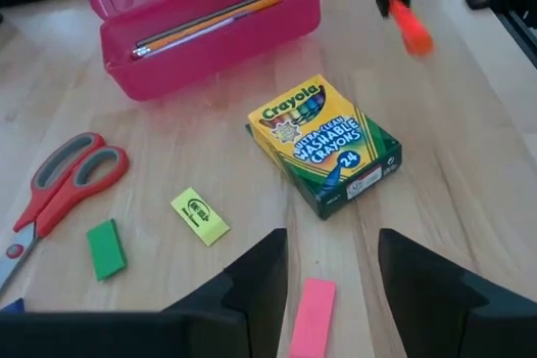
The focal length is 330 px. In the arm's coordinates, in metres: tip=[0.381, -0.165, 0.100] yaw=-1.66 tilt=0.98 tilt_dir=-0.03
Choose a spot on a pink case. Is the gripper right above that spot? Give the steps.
Pink case: pixel (149, 77)
Where the gripper would land: (339, 324)
Offset right in the picture ≈ -0.153 m
Offset up in the picture ≈ 0.200 m
Picture right, in the arm's axes = (cos(yaw), sin(yaw)) = (cos(-1.66), sin(-1.66)) = (-0.089, -0.996)
Picture up, in the arm's axes = (-sin(yaw), cos(yaw)) = (0.996, -0.089)
Move = offset right · picture right + offset up · picture up = -0.153 · (-0.089, -0.996) + 0.200 · (0.996, -0.089) = (0.213, 0.135) m
New position = tip + move = (0.381, -0.165) + (0.213, 0.135) = (0.594, -0.030) m
Distance to move = √(0.213² + 0.135²) = 0.252 m
Lined up (within 0.02 m)? 0.252 ≥ 0.02, so no
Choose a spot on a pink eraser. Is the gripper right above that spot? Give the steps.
Pink eraser: pixel (305, 353)
Where the gripper would land: (339, 324)
Offset right in the picture ≈ -0.020 m
Offset up in the picture ≈ -0.016 m
Picture right, in the arm's axes = (cos(yaw), sin(yaw)) = (cos(-1.66), sin(-1.66)) = (-0.089, -0.996)
Picture up, in the arm's axes = (-sin(yaw), cos(yaw)) = (0.996, -0.089)
Move = offset right · picture right + offset up · picture up = -0.020 · (-0.089, -0.996) + (-0.016) · (0.996, -0.089) = (-0.014, 0.021) m
New position = tip + move = (0.381, -0.165) + (-0.014, 0.021) = (0.367, -0.144) m
Distance to move = √((-0.014)² + 0.021²) = 0.025 m
Lined up (within 0.02 m)? 0.025 ≥ 0.02, so no
